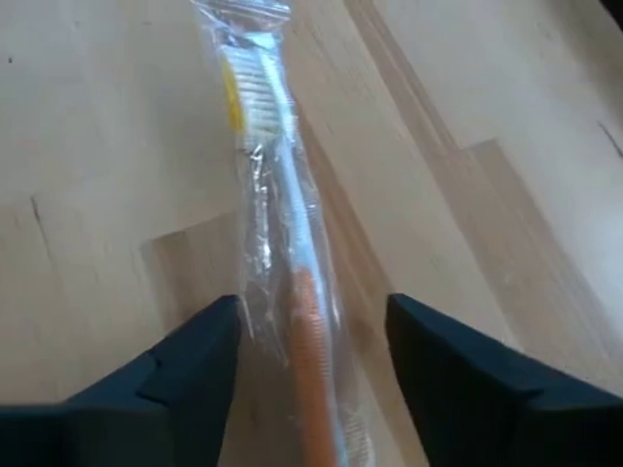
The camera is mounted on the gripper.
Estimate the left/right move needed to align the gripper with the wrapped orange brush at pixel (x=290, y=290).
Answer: Roughly 0.8 centimeters left.
